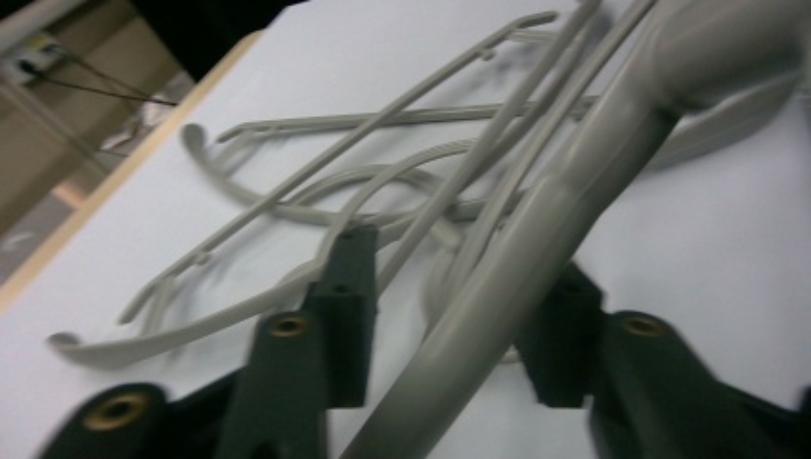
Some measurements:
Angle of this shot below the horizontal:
46 deg
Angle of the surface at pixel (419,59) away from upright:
90 deg
